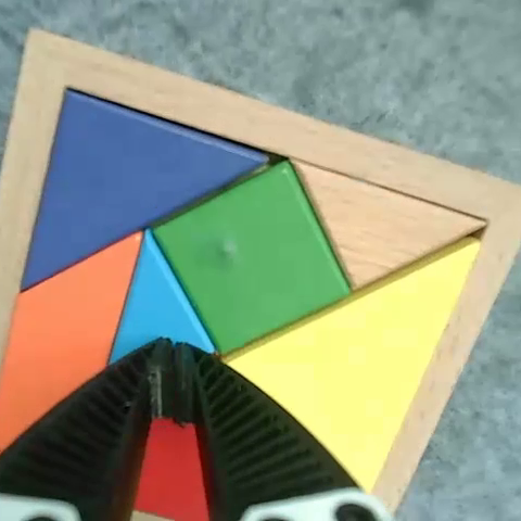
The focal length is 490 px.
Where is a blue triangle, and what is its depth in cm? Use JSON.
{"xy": [115, 178], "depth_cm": 11.1}
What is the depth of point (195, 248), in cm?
11.4
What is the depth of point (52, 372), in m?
0.122
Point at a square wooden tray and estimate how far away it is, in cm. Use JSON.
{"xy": [8, 207], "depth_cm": 11.3}
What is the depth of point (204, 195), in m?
0.111
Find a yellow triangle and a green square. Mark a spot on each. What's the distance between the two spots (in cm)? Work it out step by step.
Yellow triangle: at (356, 346), depth ≈ 11.9 cm
Green square: at (252, 254), depth ≈ 11.4 cm
Difference in the image plane ≈ 3.4 cm
Depth difference = 11.9 − 11.4 = 0.5 cm
Straight-line distance = √(difference in the image plane² + depth difference²) = √(3.4² + 0.5²) = 3.4 cm
